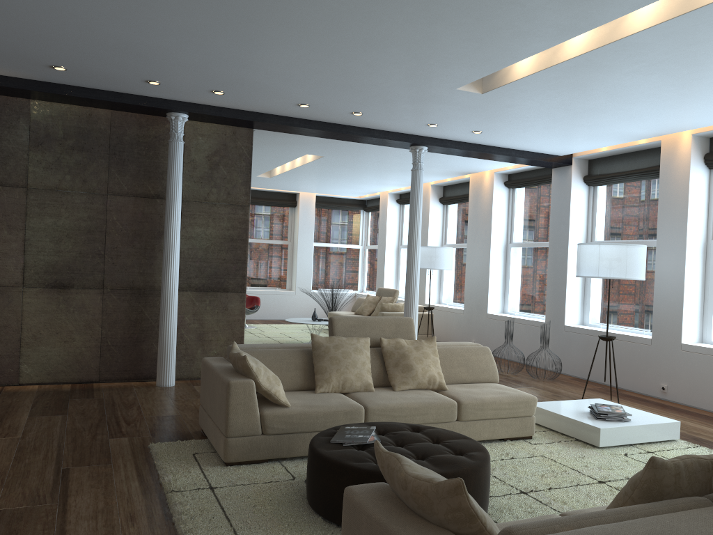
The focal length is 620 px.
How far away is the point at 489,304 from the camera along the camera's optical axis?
1021 centimetres

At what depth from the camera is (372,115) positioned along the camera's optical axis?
667 cm

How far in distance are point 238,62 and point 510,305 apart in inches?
260

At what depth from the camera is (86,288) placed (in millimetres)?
6494

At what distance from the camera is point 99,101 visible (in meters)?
6.16

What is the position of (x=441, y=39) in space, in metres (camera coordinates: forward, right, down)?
(4.34, 0.60, -1.60)

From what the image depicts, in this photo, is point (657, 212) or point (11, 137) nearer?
point (11, 137)

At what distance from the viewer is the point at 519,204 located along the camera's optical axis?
10135mm

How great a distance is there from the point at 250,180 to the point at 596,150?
14.9 ft

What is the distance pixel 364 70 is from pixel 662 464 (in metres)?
3.97

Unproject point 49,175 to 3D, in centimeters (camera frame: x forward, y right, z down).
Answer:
(632, -315, -94)

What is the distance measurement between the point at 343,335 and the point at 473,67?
240 cm

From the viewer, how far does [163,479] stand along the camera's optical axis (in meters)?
3.78

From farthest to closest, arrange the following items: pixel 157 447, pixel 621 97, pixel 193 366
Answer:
pixel 193 366
pixel 621 97
pixel 157 447

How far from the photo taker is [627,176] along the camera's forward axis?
7928 mm

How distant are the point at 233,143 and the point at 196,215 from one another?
3.06ft

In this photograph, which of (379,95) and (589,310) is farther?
(589,310)

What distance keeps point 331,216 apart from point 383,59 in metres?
10.4

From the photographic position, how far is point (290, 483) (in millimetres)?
3794

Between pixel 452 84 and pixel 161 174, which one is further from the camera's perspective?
pixel 161 174

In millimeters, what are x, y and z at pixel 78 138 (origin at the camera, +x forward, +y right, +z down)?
(6423, -2894, -1344)

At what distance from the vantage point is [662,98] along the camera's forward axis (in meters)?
5.53

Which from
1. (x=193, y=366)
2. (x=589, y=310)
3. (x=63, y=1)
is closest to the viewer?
(x=63, y=1)
